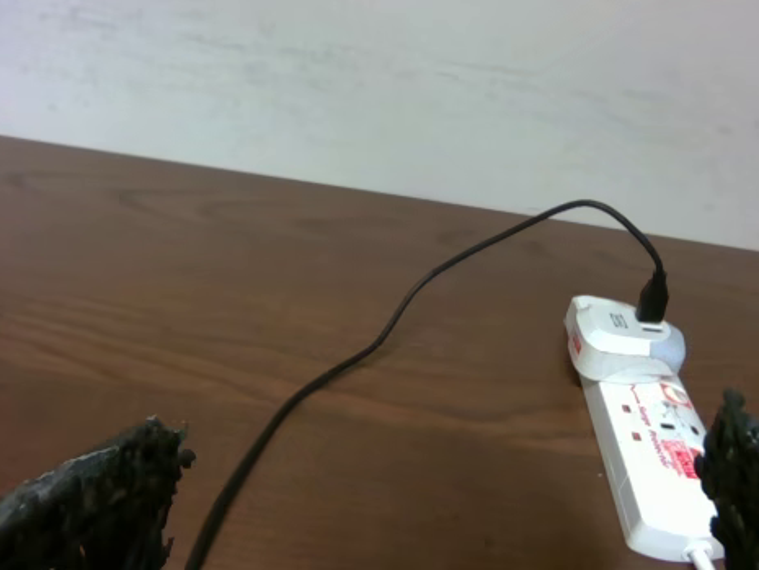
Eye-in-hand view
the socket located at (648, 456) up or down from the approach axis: down
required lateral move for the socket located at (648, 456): right
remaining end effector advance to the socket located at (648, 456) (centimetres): 15.1
